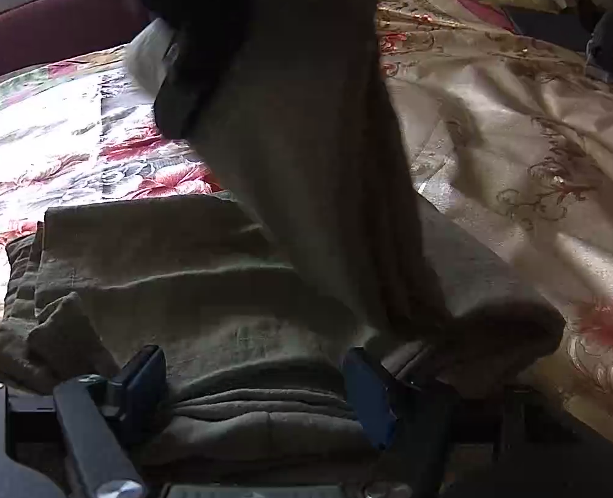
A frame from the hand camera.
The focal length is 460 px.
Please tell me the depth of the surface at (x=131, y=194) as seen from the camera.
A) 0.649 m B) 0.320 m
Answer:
B
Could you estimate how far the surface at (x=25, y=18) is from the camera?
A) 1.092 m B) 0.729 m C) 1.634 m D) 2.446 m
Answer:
C
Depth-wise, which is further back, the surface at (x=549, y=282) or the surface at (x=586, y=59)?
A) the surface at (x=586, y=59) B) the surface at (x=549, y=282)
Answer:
A
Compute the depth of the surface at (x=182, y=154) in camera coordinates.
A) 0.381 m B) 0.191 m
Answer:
A
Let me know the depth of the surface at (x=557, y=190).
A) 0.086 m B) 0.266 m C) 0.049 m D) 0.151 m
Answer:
B
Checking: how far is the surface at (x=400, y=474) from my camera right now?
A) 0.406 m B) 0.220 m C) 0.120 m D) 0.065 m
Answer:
D
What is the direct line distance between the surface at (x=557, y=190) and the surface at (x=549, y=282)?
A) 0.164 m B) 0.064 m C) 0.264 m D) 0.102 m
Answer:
D
